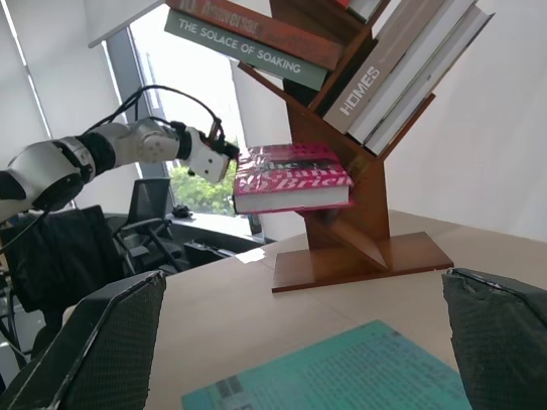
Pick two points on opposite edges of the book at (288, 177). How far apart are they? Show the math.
Actual span ≈ 15.2 cm
Edge pixels: (235, 180), (348, 175)
Span in pixels = √((348 − 235)² + (180 − 175)²) = 113 px
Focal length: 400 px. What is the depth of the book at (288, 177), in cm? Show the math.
Distance = focal length × actual span / span in pixels = 400 × 15.2 / 113 = 53.8 cm
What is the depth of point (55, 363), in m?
0.062
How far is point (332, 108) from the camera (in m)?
0.551
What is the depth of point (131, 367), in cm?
7.8
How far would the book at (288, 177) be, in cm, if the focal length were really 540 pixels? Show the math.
Distance = focal length × actual span / span in pixels = 540 × 15.2 / 113 = 72.6 cm
